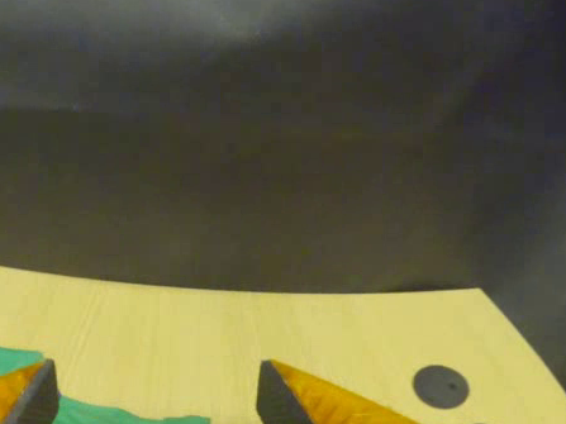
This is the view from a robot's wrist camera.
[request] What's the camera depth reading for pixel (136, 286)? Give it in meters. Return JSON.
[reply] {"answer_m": 0.335}
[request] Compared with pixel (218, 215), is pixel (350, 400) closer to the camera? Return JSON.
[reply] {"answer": true}
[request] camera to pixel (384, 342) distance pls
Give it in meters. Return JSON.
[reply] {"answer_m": 0.331}
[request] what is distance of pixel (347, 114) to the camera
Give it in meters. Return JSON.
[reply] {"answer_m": 0.274}
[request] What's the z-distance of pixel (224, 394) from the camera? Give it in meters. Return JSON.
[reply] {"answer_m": 0.250}
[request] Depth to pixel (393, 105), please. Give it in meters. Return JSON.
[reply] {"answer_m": 0.276}
